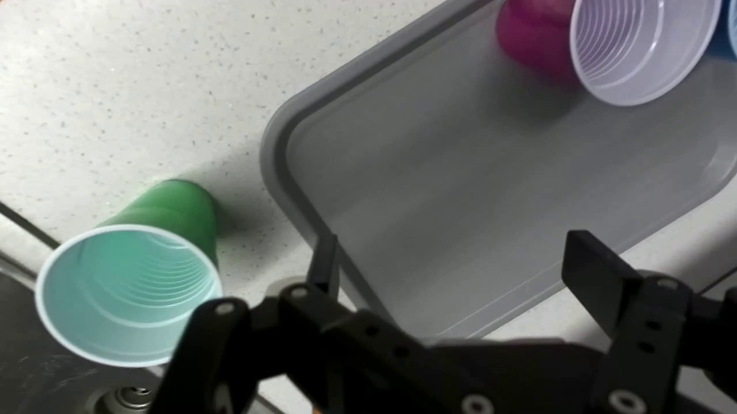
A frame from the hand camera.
The surface at 491,199 appears at a camera distance of 15.4 inches.
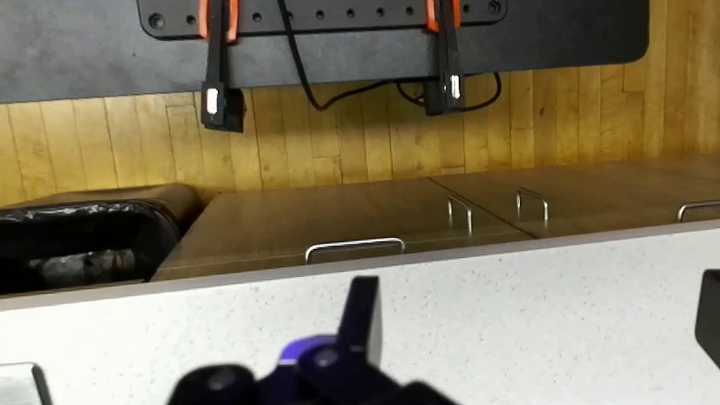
The surface at 45,371 appears at a camera distance of 19.3 inches.
